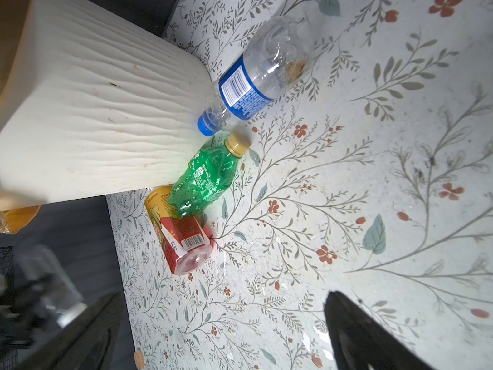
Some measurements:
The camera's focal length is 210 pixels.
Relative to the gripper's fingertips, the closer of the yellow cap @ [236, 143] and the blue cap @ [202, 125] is the yellow cap.
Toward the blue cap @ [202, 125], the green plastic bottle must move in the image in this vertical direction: up.
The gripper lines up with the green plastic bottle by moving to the left.
